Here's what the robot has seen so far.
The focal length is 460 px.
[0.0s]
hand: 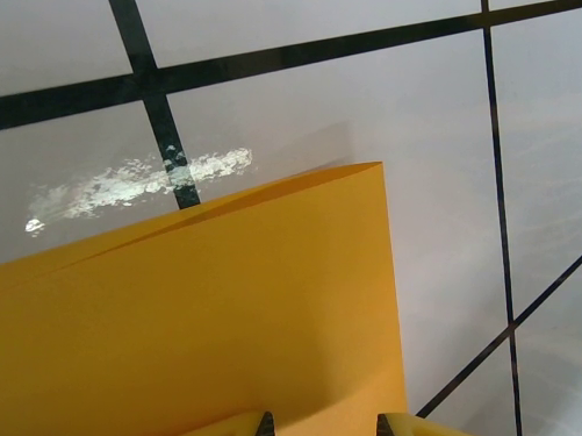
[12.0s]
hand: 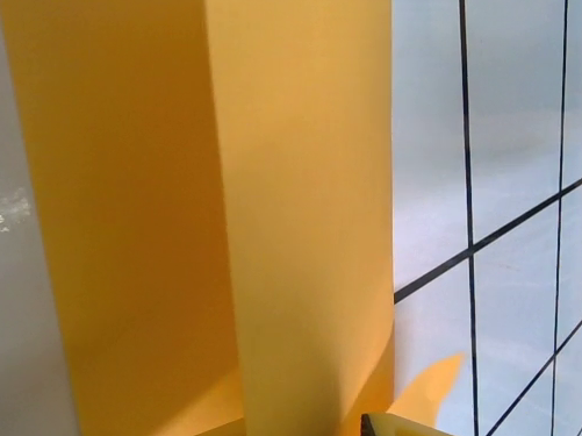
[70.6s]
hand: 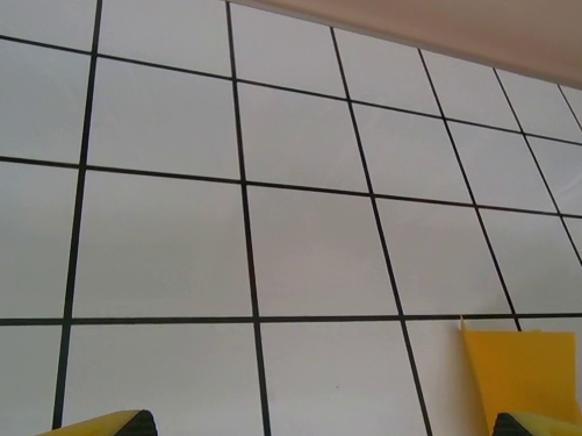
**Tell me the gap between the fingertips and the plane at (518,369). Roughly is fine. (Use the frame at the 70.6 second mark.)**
265 millimetres.

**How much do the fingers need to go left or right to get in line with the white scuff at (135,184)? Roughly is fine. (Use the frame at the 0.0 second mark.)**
30 millimetres to the left.

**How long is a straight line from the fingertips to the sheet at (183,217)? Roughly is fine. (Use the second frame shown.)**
54 millimetres.

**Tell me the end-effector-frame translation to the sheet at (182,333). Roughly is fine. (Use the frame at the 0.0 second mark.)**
24 millimetres to the left, 29 millimetres up, 6 millimetres back.

